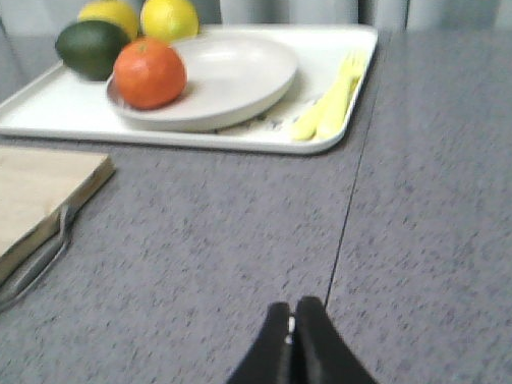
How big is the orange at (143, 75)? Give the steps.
Real span ≈ 6.9 cm
Opposite edges: (118, 89), (179, 56)
Span in pixels = √((179 − 118)² + (89 − 56)²) = 69 px
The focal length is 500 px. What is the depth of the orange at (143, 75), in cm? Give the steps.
Distance from the camera = focal length × real span ÷ span in pixels = 500 × 6.9 ÷ 69 = 50.0 cm
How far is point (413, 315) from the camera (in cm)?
29.1
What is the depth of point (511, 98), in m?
0.487
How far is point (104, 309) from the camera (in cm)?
31.5
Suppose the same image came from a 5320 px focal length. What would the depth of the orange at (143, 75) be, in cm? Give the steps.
Distance from the camera = focal length × real span ÷ span in pixels = 5320 × 6.9 ÷ 69 = 532.0 cm
